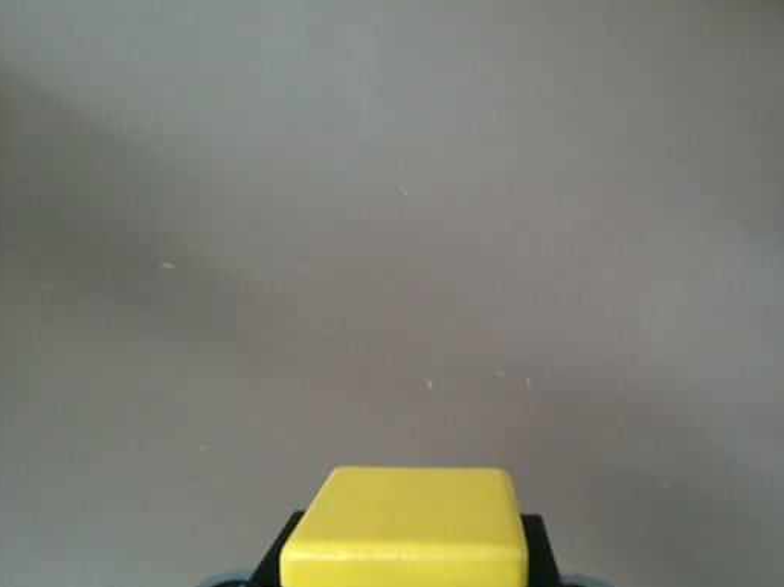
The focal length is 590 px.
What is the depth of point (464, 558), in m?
0.122
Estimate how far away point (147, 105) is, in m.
0.429
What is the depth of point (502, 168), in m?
0.416
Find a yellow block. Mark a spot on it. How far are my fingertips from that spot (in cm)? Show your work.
Where the fingertips would meet: at (421, 546), depth ≈ 16.4 cm
Yellow block: at (403, 564), depth ≈ 12.3 cm
Forward = object depth - fingertip depth = 12.3 - 16.4 = -4.1 cm
Right of the fingertips ≈ -0.1 cm
Down from the fingertips ≈ -1.1 cm
Distance = √(forward² + right² + down²) = √((-4.1)² + (-0.1)² + (-1.1)²) = 4.2 cm
